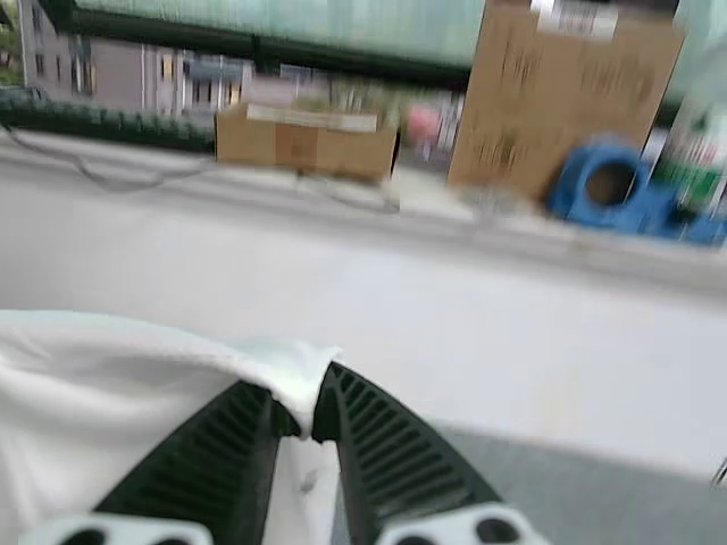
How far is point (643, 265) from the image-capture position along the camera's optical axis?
54.1 cm

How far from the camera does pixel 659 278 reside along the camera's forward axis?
21.51 inches

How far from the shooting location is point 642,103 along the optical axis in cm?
51.6

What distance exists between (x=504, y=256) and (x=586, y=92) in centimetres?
18.1

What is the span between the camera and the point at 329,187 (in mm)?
535

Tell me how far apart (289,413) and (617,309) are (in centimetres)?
54.2

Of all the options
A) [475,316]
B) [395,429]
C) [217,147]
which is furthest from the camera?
[475,316]

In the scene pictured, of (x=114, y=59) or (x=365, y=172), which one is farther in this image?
(x=114, y=59)

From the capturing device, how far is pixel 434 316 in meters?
0.589

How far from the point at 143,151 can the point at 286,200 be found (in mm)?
160

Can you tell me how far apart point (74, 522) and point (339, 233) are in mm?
491

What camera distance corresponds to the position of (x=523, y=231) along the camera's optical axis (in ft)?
1.732

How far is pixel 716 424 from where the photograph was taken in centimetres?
61.1

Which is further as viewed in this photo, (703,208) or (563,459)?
(563,459)

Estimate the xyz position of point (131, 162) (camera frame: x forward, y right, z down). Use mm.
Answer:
(535, -232, -106)

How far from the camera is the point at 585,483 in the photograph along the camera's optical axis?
55.9cm

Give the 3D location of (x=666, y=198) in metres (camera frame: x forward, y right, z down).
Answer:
(0.525, 0.315, -0.069)
